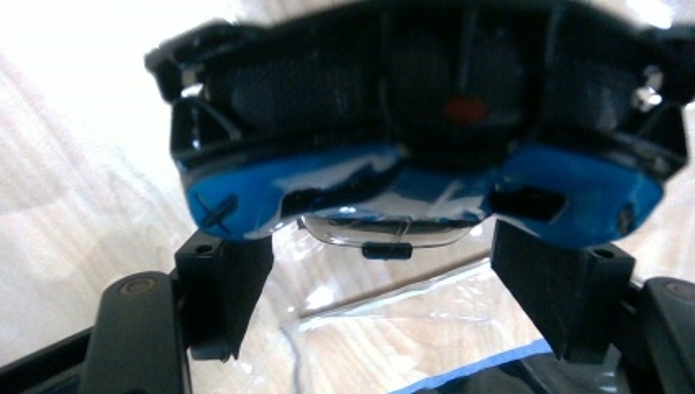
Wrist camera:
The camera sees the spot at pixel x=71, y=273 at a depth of 7 in.
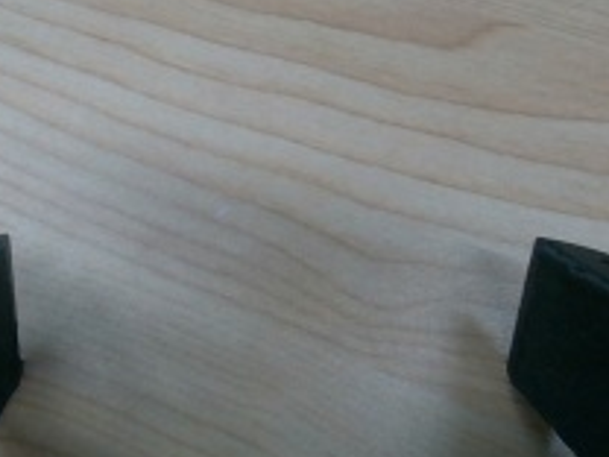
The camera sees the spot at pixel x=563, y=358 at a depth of 3 in.
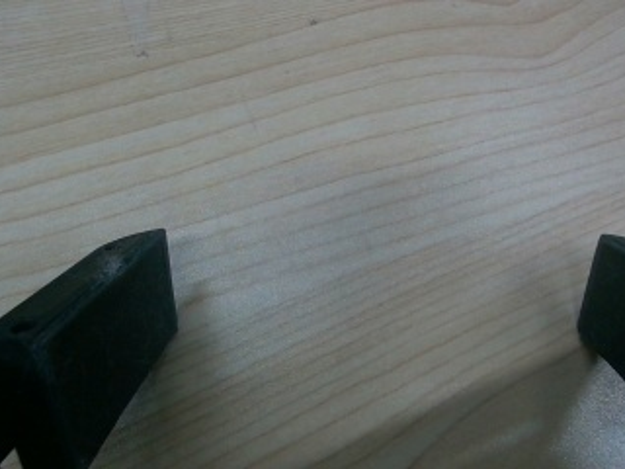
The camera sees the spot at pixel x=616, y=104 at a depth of 5 in.
